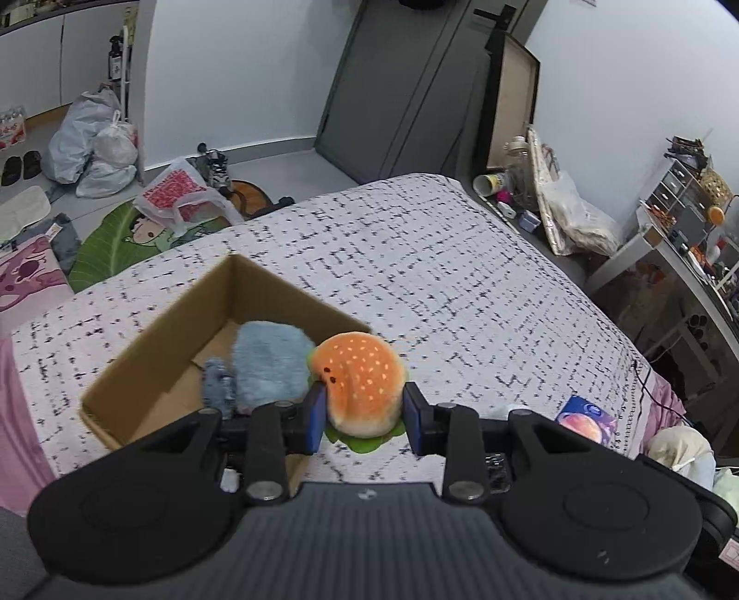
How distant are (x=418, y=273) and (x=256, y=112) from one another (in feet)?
3.914

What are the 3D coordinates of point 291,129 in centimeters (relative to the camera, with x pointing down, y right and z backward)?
(-83.9, -35.0, -143.7)

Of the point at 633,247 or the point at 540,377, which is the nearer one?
the point at 540,377

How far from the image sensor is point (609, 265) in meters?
0.674

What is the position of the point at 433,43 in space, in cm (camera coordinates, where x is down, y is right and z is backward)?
(-100.7, 25.6, -100.3)

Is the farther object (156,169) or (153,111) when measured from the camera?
(156,169)

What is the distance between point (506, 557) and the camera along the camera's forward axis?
0.134 ft

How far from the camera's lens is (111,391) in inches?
7.64

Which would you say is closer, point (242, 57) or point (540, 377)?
point (540, 377)

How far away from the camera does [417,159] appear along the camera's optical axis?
129.7cm

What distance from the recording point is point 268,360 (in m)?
0.253

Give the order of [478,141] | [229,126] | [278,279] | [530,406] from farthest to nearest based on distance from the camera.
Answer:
[229,126] → [478,141] → [530,406] → [278,279]

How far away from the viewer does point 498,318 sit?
48.2 cm

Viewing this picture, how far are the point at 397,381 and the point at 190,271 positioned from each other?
1.067ft

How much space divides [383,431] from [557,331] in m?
0.495

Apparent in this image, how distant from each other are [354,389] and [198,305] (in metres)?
0.206

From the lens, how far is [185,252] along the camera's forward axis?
0.377 metres

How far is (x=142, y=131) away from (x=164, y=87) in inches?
7.24

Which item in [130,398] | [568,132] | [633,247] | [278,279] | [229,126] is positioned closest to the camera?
[130,398]

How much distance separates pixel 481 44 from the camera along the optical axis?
0.901 metres

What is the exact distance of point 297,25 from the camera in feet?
3.277

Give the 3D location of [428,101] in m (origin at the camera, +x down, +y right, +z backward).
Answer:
(-0.800, 0.240, -1.148)

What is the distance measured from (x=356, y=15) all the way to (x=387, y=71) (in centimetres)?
34.4
